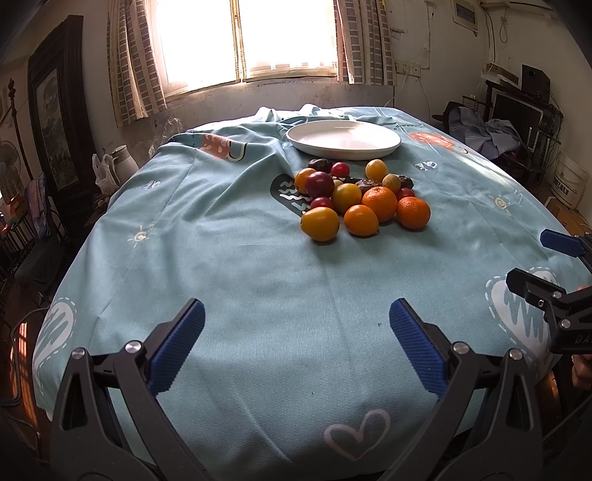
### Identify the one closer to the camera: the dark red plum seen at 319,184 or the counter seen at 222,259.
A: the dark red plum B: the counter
B

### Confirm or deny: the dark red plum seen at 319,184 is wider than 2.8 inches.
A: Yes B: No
B

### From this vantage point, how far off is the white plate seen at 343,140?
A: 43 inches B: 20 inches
B

